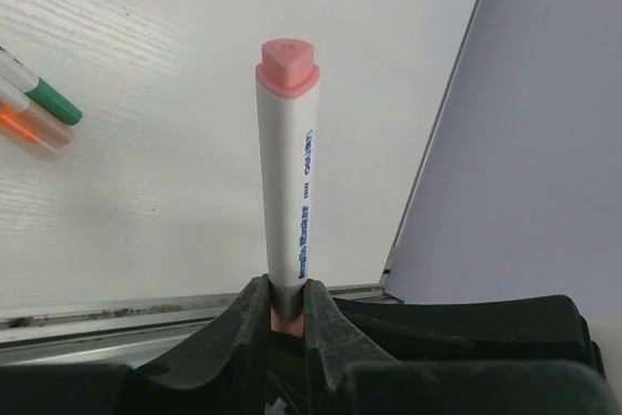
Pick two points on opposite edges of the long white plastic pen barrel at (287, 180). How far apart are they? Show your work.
Actual span ≈ 1.2 cm
Opposite edges: (262, 180), (312, 180)
Span in the image = 312 - 262 = 50 px
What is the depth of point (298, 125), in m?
0.088
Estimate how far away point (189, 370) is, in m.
0.073
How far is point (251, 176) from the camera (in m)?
0.400
